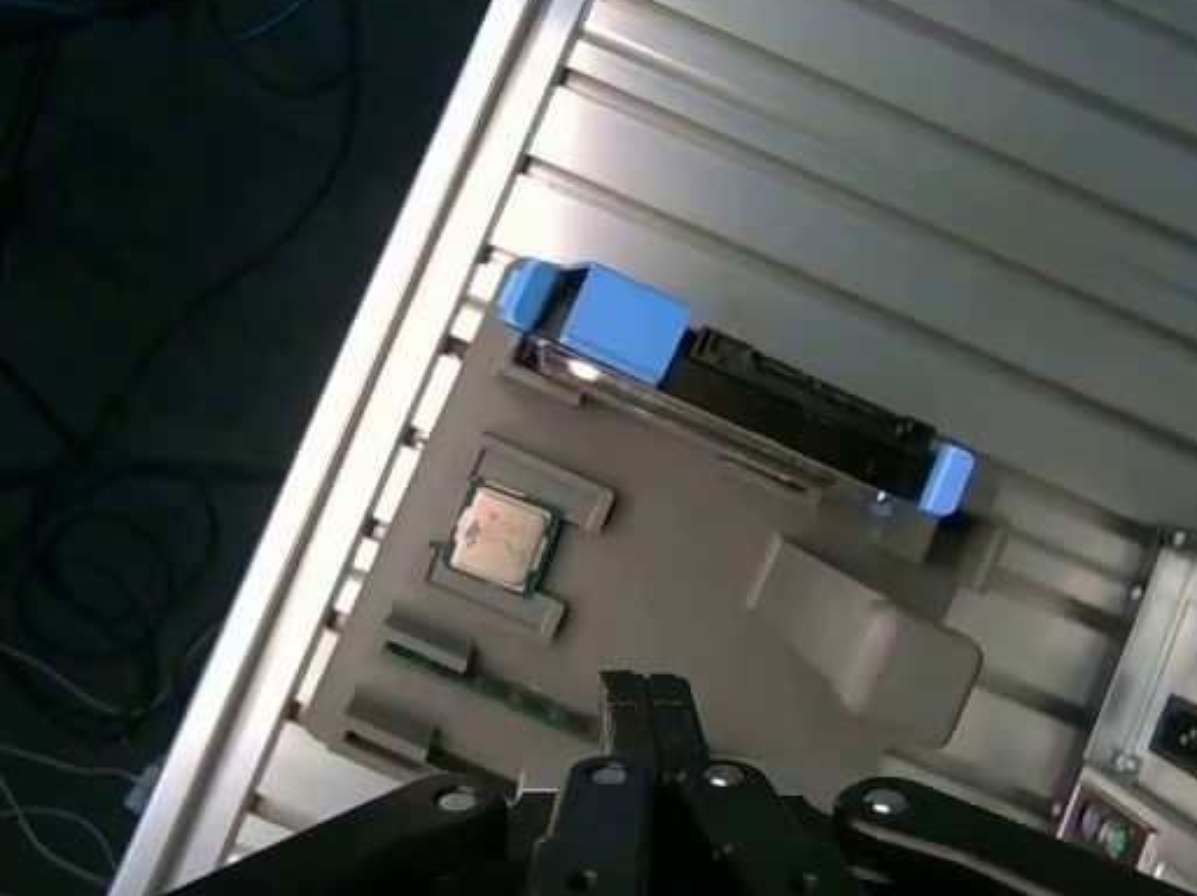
### Does the processor chip fit in 2 cm of space side to side?
no

### From where this photo was taken, how far away is the processor chip? In centimetres, please. Round it.
Looks like 35 cm.

